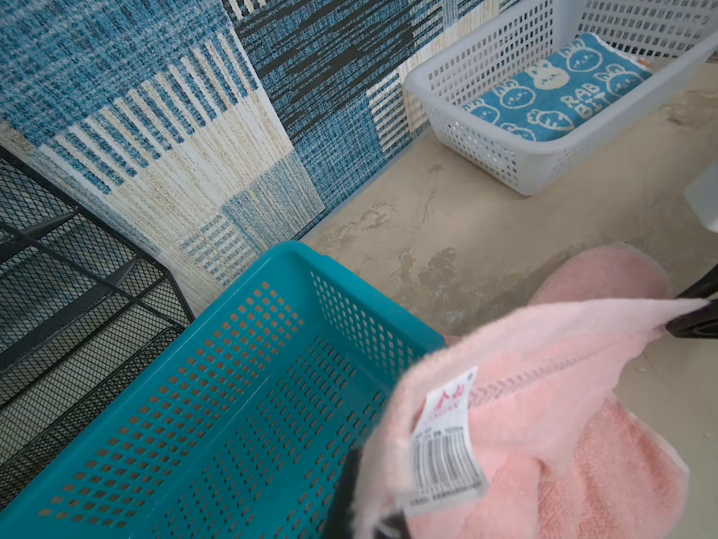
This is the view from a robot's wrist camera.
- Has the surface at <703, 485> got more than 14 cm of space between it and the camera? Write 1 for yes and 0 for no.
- 1
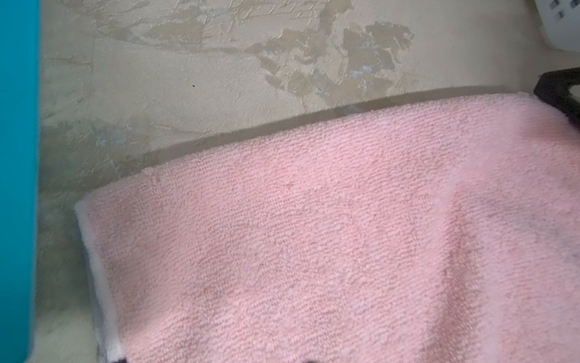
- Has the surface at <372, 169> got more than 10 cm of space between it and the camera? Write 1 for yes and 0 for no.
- 1
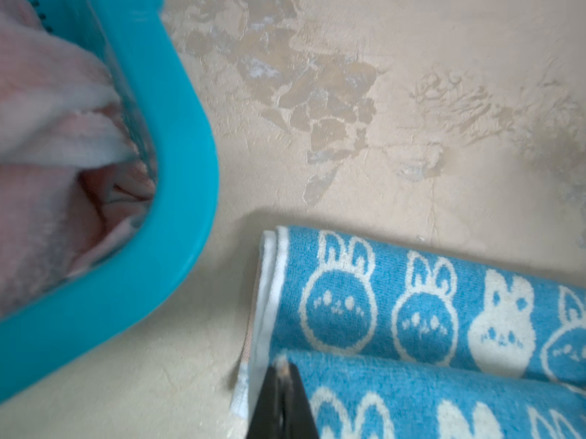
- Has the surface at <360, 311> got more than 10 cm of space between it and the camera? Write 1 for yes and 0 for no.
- 1
